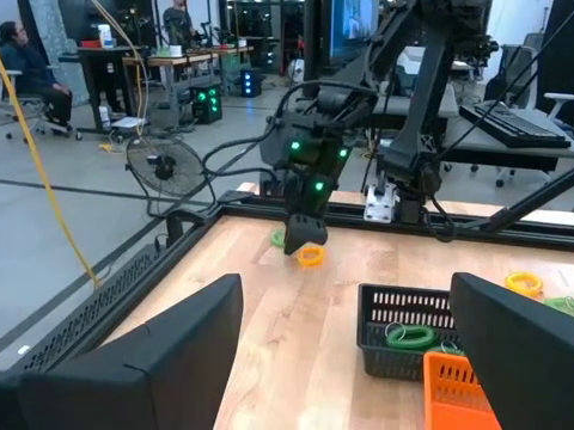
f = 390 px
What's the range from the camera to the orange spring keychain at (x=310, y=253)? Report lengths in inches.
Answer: Looks like 25.3 inches.
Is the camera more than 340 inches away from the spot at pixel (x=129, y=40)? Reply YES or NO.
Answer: NO
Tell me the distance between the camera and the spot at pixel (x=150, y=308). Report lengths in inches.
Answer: Maybe 20.8 inches.
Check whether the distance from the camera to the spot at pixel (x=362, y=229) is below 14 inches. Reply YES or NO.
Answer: NO
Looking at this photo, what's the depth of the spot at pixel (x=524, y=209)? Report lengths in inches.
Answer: It's 25.2 inches away.
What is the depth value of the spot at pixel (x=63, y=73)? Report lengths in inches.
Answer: Around 172.5 inches.
